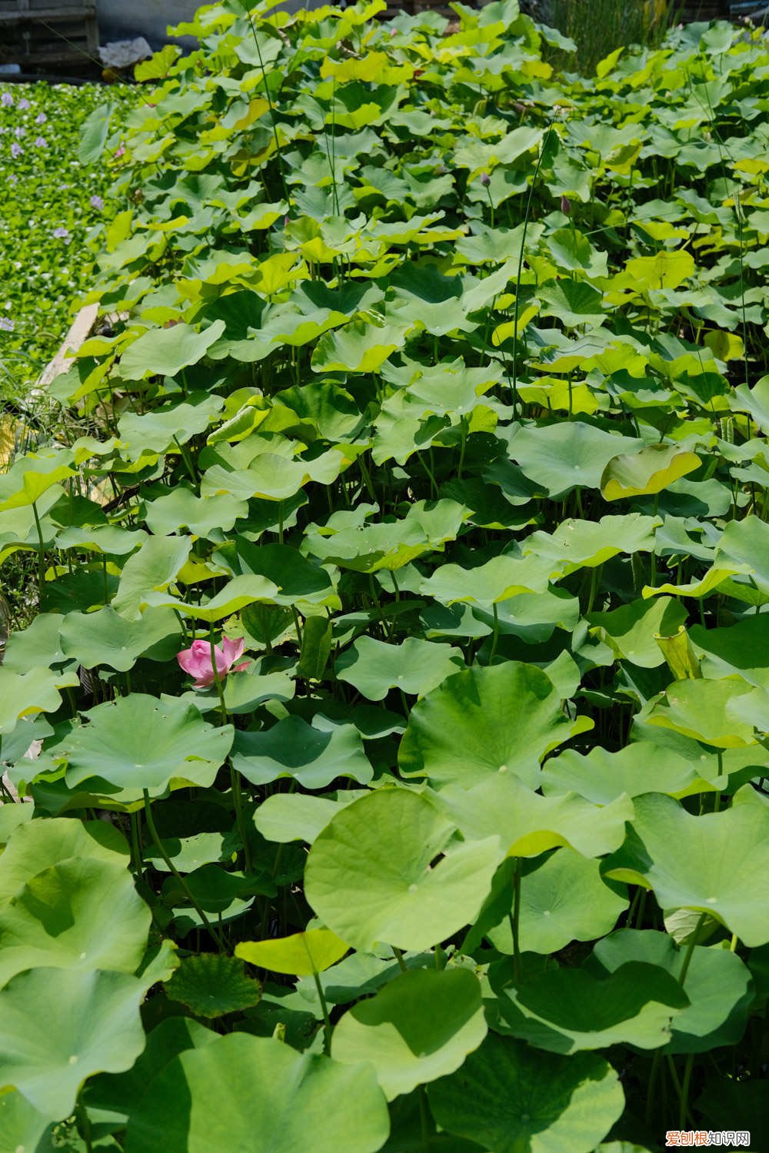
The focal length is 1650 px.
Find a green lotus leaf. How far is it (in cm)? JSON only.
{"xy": [533, 819], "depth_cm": 422.4}
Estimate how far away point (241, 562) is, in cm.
541.7
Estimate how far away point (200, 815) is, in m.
5.026
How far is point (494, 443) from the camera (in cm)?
615.0
